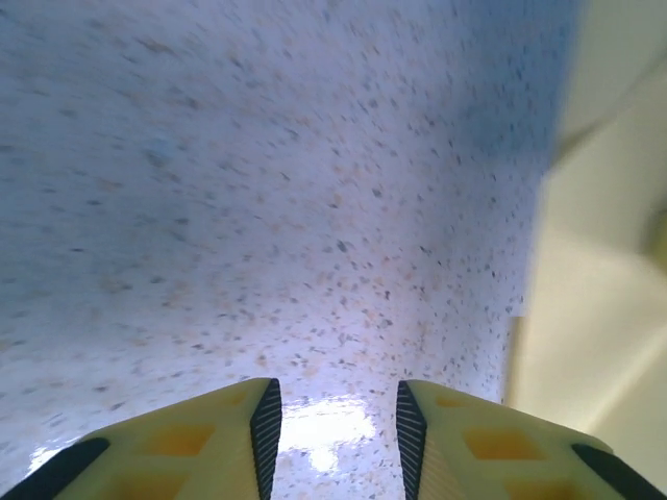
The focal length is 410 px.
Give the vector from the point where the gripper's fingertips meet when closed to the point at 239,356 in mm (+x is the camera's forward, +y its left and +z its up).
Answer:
(51, 35, -4)

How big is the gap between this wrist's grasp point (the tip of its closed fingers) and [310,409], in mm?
71

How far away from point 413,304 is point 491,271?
0.153 ft

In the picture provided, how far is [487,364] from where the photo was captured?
0.642ft

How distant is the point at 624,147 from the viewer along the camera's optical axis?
0.21 m

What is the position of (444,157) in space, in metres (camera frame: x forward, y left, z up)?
(0.177, -0.049, 0.040)

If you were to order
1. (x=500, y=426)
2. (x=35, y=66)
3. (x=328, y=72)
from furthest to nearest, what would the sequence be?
(x=328, y=72) > (x=35, y=66) > (x=500, y=426)

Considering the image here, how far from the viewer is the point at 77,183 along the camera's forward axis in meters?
0.12

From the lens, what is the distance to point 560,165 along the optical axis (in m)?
0.21

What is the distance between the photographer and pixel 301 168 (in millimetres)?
150

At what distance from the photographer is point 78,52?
0.12 m

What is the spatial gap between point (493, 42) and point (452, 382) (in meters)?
0.16

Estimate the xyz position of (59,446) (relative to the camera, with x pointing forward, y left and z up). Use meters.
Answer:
(0.123, 0.083, -0.060)

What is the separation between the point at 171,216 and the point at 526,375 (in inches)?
7.33

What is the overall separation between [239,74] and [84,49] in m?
0.05

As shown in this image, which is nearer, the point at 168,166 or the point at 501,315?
the point at 168,166

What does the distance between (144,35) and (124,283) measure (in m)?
0.08

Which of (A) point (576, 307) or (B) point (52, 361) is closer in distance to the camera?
(B) point (52, 361)

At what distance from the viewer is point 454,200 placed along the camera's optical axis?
0.18 meters

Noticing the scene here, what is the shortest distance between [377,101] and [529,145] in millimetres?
88

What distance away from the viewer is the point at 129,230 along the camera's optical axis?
12.7 centimetres

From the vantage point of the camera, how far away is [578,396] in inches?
8.63

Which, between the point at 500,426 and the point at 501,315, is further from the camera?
the point at 501,315

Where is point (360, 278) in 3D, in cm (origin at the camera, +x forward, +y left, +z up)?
(16.3, -1.1, -1.2)

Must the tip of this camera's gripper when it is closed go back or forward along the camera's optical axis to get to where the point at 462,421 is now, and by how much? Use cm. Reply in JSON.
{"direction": "back", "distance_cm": 2.4}

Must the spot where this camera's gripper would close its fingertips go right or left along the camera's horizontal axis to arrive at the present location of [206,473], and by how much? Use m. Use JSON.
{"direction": "left", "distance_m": 0.018}

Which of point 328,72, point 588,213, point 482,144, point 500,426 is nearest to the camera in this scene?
point 500,426
